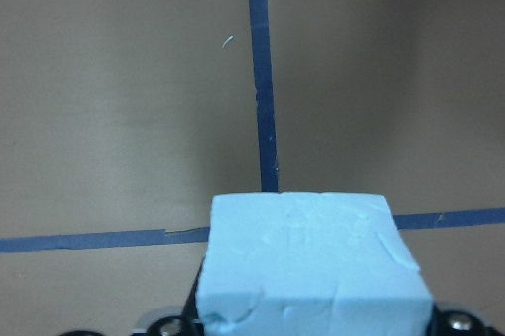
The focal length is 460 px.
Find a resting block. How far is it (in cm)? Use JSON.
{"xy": [306, 270], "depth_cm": 12.4}
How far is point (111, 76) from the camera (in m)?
0.256
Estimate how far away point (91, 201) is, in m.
0.272
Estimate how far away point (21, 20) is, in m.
0.249
